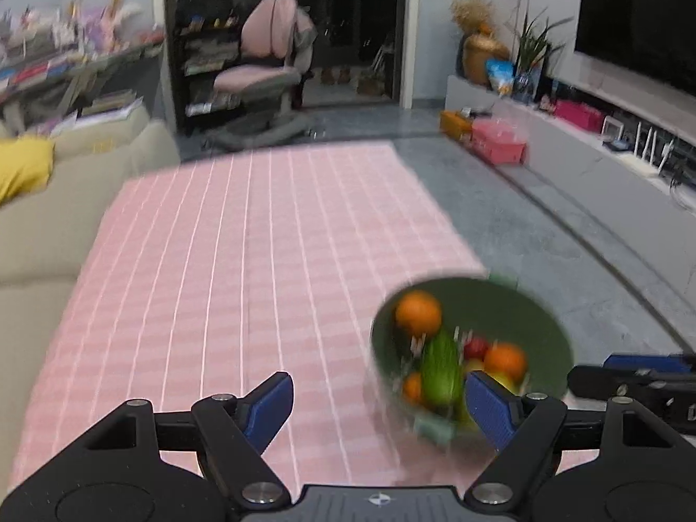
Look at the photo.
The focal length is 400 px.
Prompt: Does the larger orange at 419,310 measure under 4 in across? Answer yes or no.
Response: Yes.

Prompt: camera frame: the location of the cucumber at 442,379 relative to the larger orange at 419,310, as left/right, up/down, forward/back distances?
Response: 0.5 in to the right, 2.0 in down, 3.1 in back.

